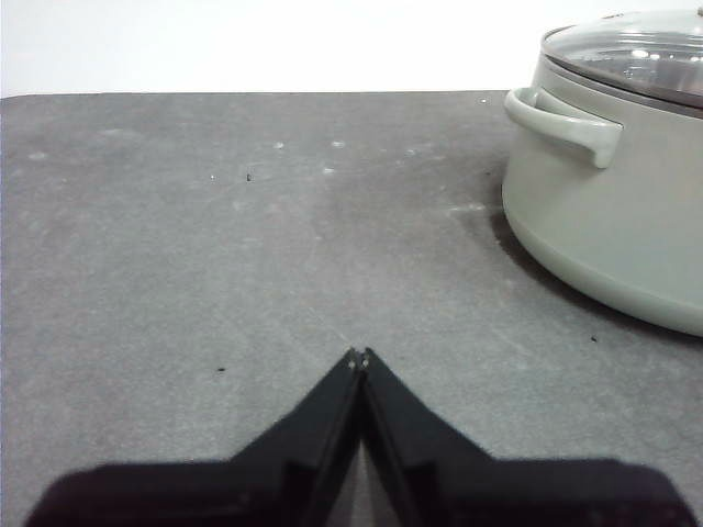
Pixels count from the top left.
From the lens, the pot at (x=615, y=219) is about 11.0 inches away.
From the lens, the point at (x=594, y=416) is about 10.1 inches away.
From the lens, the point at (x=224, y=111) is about 25.1 inches away.
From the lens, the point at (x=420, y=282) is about 13.7 inches away.
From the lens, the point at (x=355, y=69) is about 28.2 inches away.
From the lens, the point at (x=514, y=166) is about 13.9 inches away.
